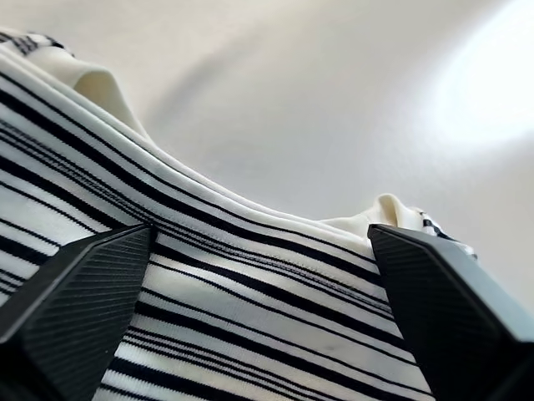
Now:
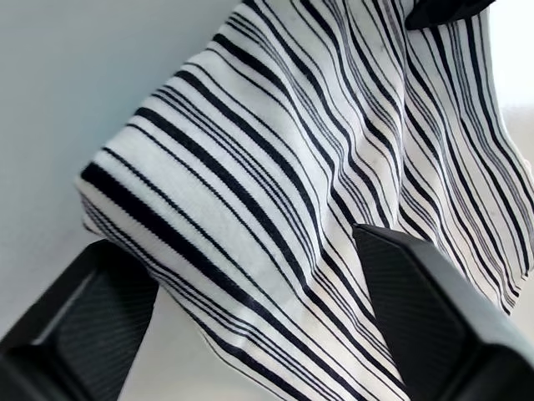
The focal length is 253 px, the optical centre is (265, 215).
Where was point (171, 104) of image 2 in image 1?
moved
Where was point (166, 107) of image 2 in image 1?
moved
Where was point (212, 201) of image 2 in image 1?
moved
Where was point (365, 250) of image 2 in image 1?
on the gripper
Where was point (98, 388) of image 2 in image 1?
on the gripper
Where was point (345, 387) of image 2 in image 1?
out of view
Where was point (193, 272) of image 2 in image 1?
moved
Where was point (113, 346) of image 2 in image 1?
on the gripper
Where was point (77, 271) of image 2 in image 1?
on the gripper
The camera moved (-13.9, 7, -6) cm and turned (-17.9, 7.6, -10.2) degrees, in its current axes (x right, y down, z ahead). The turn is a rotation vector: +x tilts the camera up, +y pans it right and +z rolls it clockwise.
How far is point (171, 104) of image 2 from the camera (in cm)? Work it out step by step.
Match in image 1: it moved, so can't triangulate
Depth by eye ≈ 7.5 cm
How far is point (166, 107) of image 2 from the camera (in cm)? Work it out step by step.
Match in image 1: it moved, so can't triangulate
Depth by eye ≈ 7.4 cm
